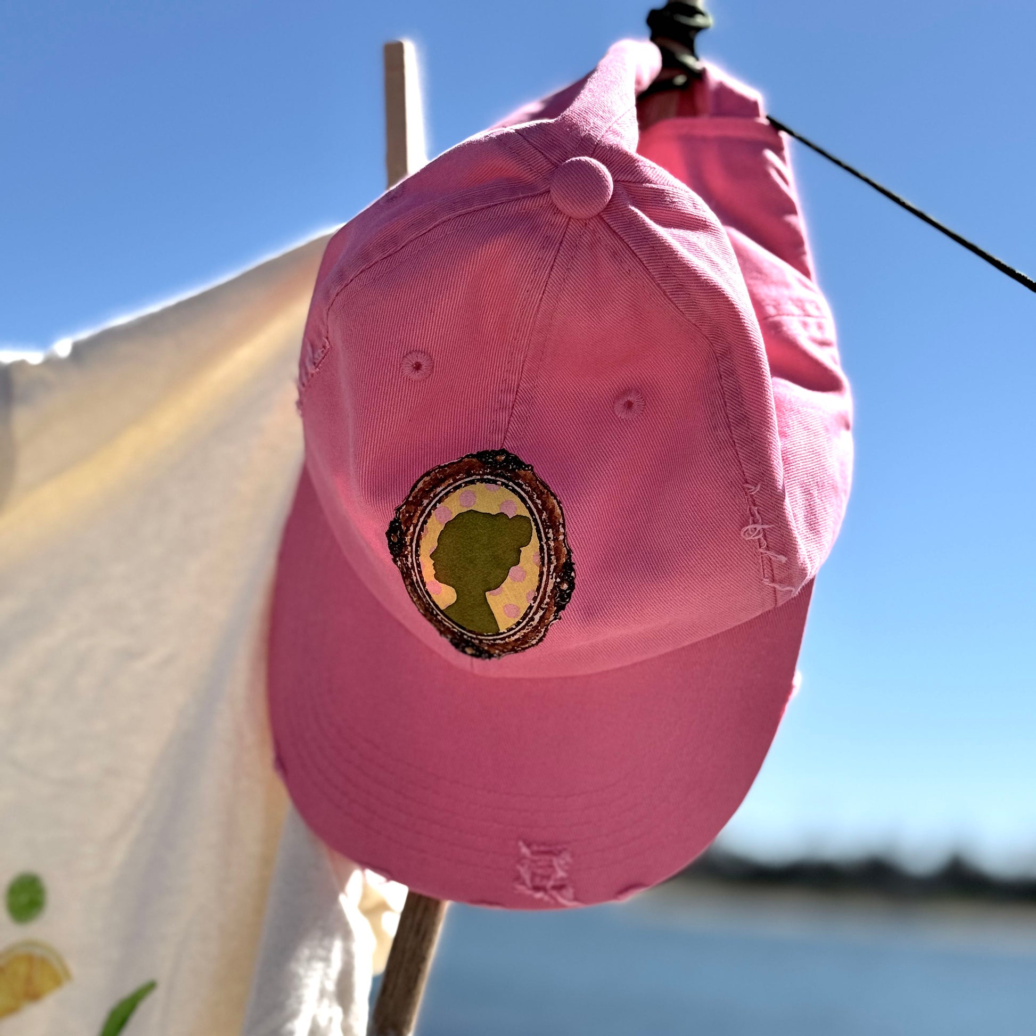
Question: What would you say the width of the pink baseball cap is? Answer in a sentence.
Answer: In reality, the pink baseball cap is 6.5 in wide.

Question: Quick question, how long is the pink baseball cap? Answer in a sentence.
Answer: The length of the pink baseball cap is about 10.7 in.

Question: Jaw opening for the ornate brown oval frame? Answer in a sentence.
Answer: The width of the ornate brown oval frame is 2.4 in.

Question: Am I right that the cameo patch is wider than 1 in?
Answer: Yep

